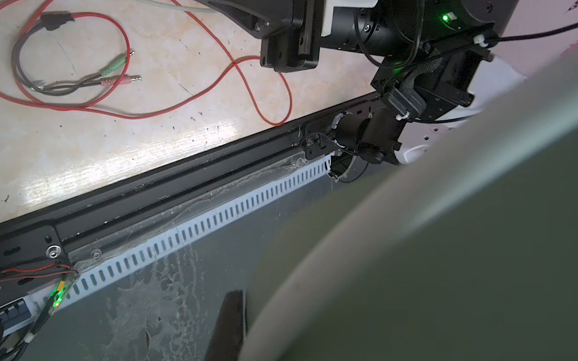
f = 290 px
nearer the camera? the spot at (414, 35) or the spot at (203, 312) The spot at (414, 35).
Judging from the image, how far is the spot at (35, 221) from the spot at (203, 312)? Round it. ~12 inches.
Where along the depth axis is the spot at (376, 147), counting from the camera? Round it. ~20 inches.
The spot at (38, 113) is it farther from camera than the spot at (148, 182)? No.
For this image, determine the depth of the spot at (35, 221). Round it. ~12 inches.
How far does the camera sit from the spot at (49, 257)? Round it. ~13 inches.
